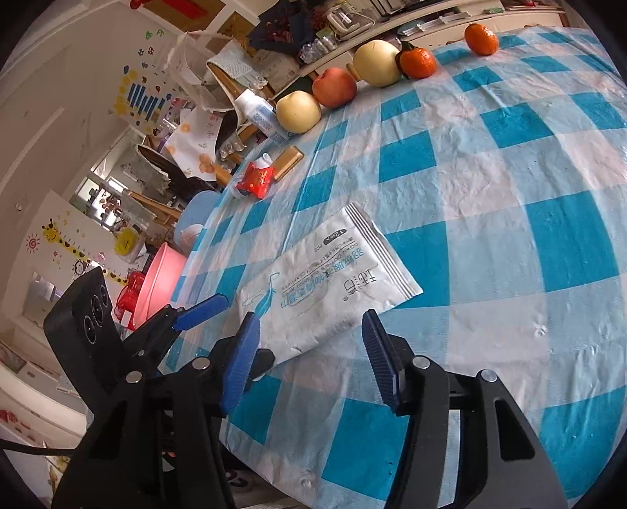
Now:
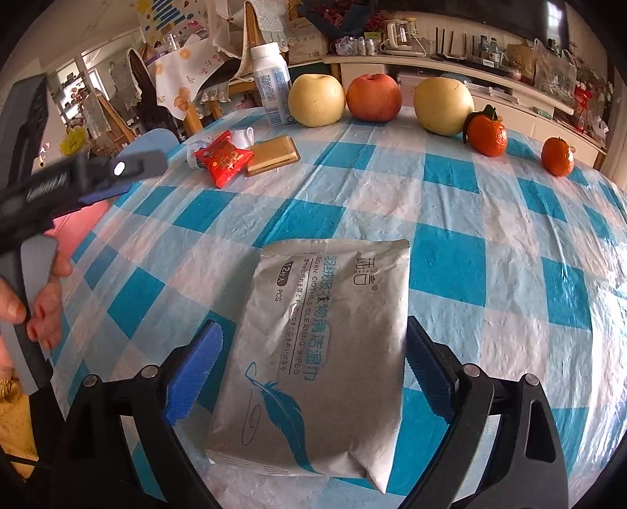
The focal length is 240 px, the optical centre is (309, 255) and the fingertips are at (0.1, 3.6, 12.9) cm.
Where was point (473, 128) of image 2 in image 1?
[404, 65]
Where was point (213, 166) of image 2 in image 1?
[251, 187]
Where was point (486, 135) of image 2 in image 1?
[413, 64]
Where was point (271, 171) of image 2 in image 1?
[290, 171]
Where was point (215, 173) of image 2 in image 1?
[255, 190]
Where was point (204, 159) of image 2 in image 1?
[244, 186]
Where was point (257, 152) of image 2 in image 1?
[276, 165]
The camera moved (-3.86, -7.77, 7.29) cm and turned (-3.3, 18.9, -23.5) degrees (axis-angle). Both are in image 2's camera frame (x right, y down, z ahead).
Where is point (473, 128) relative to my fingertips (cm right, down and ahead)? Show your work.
Same point in image 1: (404, 65)
Lens distortion: too large to triangulate
Estimated depth ≈ 19.7 cm
Right of the camera ≈ 18.6 cm
Down from the camera ≈ -14.4 cm
From the fingertips = (right, down, depth) - fingertips = (18.6, -14.4, 19.7) - (0.1, 3.6, 12.9) = (18.5, -18.0, 6.8) cm
Between the fingers? no
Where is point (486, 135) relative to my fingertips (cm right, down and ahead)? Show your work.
Same point in image 1: (413, 64)
Lens distortion: too large to triangulate
Estimated depth ≈ 18.6 cm
Right of the camera ≈ 19.5 cm
Down from the camera ≈ -13.3 cm
From the fingertips = (right, down, depth) - fingertips = (19.5, -13.3, 18.6) - (0.1, 3.6, 12.9) = (19.4, -16.9, 5.7) cm
Between the fingers? no
